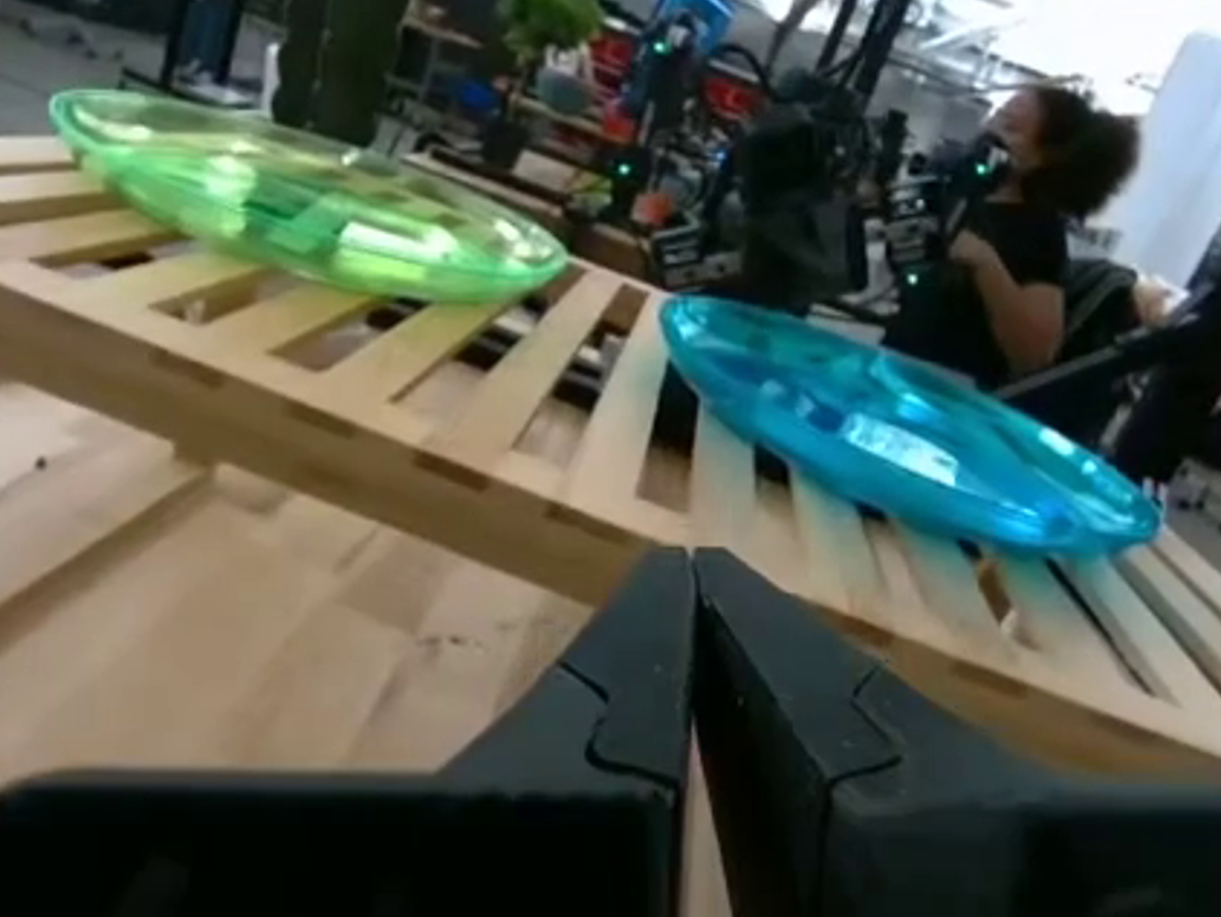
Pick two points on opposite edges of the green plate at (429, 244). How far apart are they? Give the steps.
True size: about 14.5 cm
Edges: (56, 125), (547, 280)
Size in pixels = sqrt((547 - 56)^2 + (280 - 125)^2) = 515 px
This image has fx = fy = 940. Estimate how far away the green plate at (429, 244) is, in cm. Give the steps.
Depth = focal length * true size / size in pixels = 940 * 14.5 / 515 = 26.5 cm
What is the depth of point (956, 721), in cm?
6.6
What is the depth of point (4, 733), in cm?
29.4
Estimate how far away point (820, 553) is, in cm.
19.9
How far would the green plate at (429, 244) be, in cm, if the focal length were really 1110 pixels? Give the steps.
Depth = focal length * true size / size in pixels = 1110 * 14.5 / 515 = 31.3 cm
